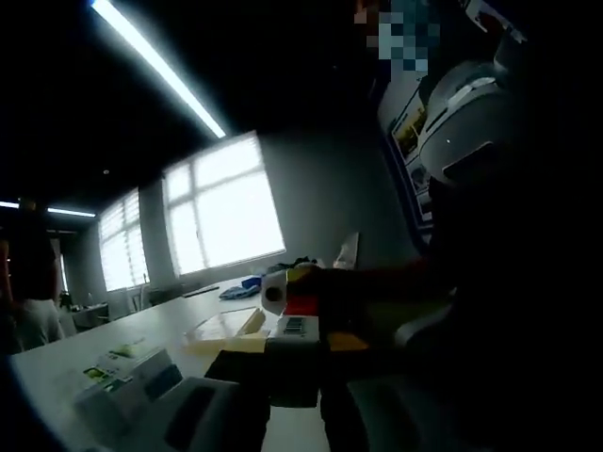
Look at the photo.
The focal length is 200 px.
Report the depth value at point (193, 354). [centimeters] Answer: ~30.4 cm
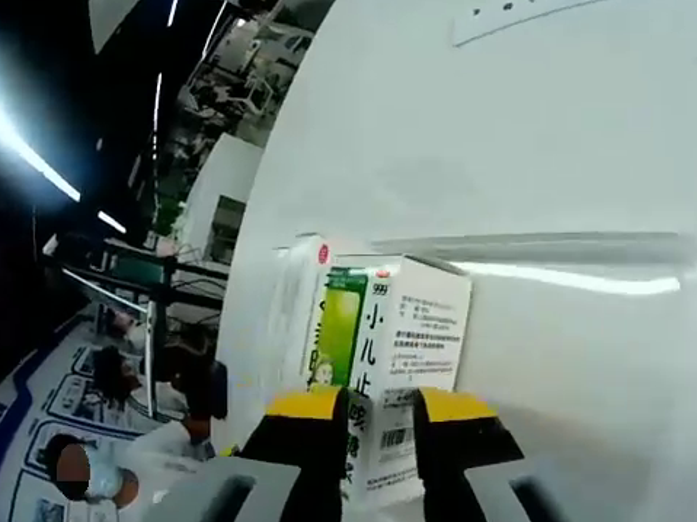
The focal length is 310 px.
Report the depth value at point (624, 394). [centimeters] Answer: ~5.6 cm
